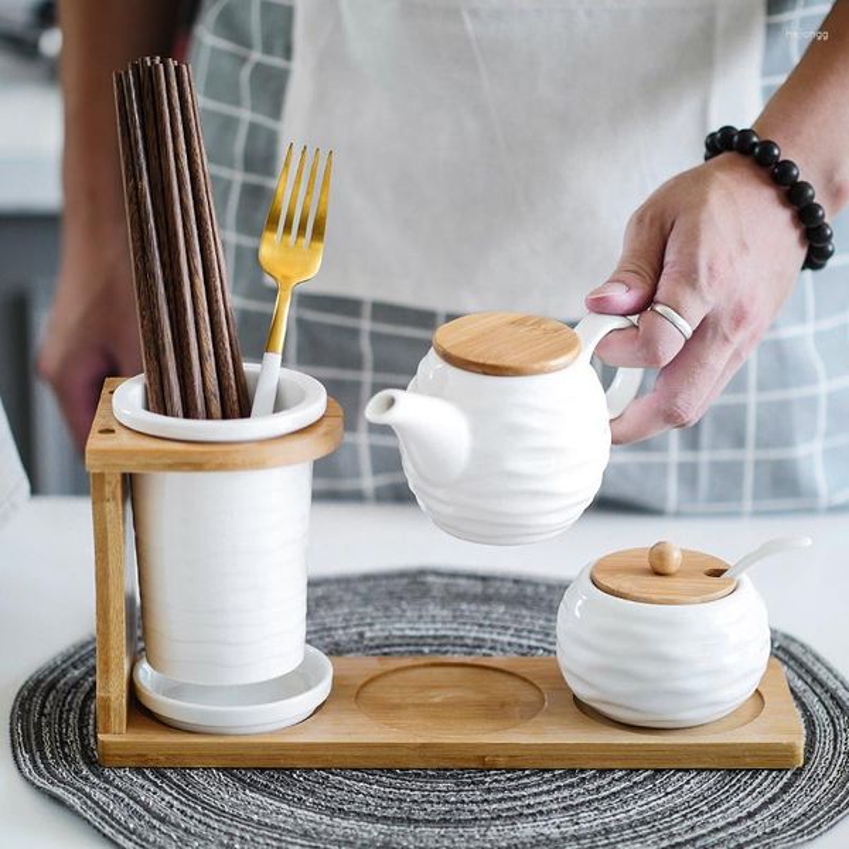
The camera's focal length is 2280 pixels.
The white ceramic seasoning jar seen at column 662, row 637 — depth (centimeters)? Close to 100.5 cm.
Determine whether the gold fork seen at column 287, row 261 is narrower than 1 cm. no
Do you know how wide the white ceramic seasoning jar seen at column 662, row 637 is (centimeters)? I'd put it at 9.4 cm.
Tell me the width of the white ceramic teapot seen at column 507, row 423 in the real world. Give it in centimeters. About 11.7 cm.
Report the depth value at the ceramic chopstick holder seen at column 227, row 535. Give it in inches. Roughly 39.3 in.
